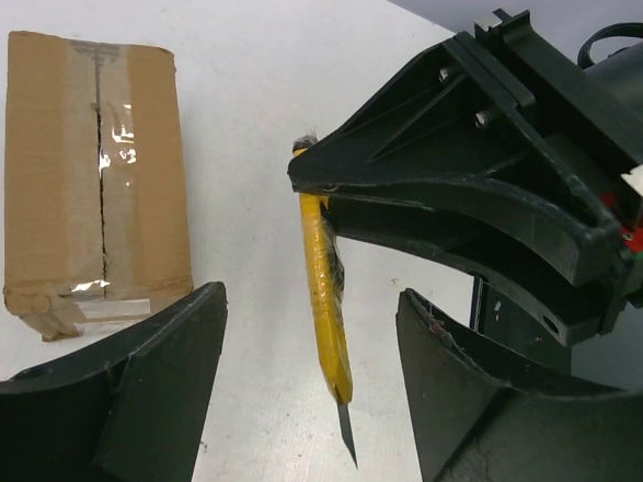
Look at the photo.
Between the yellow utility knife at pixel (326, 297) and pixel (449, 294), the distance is 38.8cm.
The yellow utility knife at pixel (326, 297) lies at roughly 16.7cm from the camera.
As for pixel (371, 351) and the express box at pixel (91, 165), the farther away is pixel (371, 351).
